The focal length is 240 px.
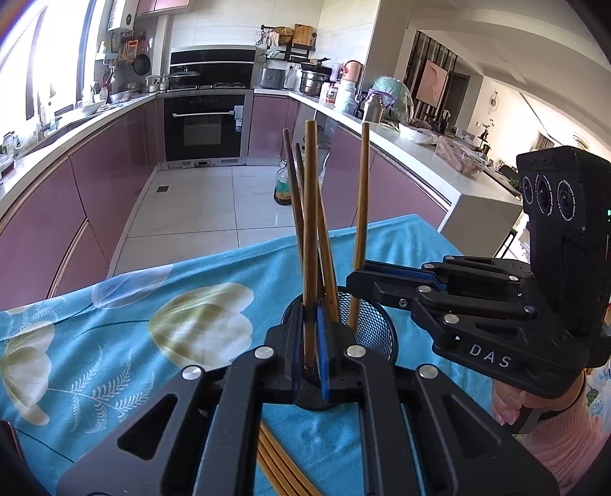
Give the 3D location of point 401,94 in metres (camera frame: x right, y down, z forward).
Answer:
(0.606, -0.985, 1.203)

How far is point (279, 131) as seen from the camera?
81.67 inches

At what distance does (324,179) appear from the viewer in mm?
1374

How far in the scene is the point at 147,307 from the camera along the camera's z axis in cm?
22.8

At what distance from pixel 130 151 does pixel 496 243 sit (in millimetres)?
2169

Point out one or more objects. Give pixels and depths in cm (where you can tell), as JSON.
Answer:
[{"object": "black mesh holder", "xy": [376, 328]}, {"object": "chopstick", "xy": [361, 214]}, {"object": "blue floral cloth", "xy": [153, 324], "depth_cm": 21.6}]

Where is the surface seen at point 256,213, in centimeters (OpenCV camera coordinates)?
(-37.4, -24.1, 165.9)

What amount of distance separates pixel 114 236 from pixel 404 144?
153.6 cm

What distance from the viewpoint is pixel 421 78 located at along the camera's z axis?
2489 mm

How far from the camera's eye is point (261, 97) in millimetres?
1772

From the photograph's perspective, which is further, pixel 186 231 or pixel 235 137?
pixel 235 137

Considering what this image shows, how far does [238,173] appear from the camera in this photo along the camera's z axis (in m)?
2.077

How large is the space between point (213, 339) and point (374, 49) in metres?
1.823

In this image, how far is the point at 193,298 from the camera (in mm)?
255

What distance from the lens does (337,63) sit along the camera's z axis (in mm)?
1403

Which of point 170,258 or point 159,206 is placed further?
point 159,206

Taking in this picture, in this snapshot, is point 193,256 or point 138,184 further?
point 138,184

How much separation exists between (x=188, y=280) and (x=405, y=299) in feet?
0.832
